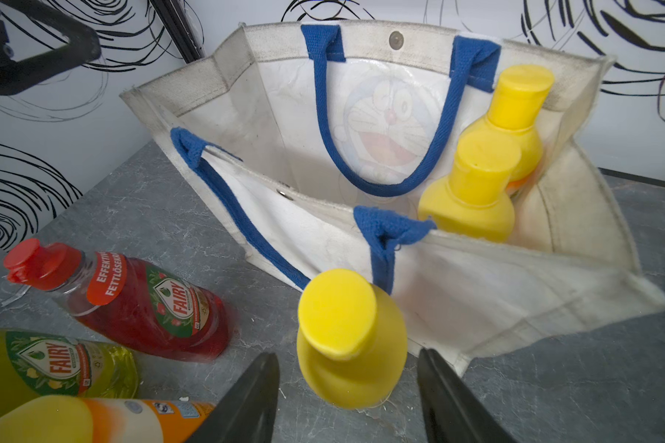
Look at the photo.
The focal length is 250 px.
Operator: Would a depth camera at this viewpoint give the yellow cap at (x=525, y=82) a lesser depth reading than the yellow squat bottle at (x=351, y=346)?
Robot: no
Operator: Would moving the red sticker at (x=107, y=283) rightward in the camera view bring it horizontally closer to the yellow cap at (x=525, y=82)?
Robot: yes
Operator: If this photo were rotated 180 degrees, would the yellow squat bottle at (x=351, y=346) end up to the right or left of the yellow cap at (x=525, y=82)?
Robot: right
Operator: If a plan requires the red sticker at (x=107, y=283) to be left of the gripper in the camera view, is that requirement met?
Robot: yes
